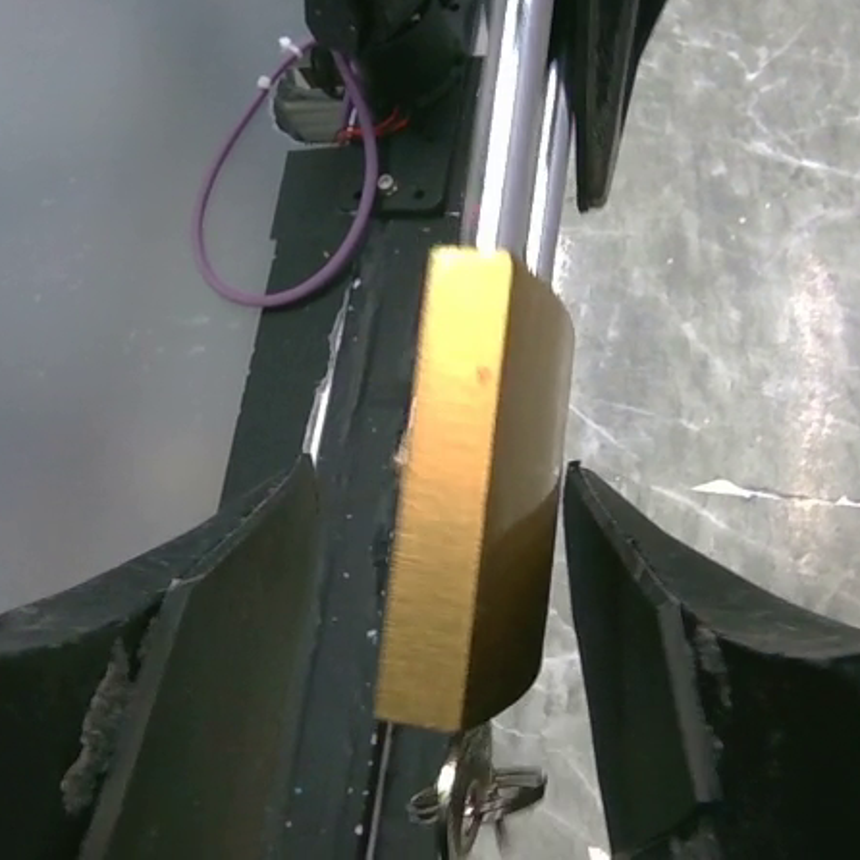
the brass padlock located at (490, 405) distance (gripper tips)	3.2 in
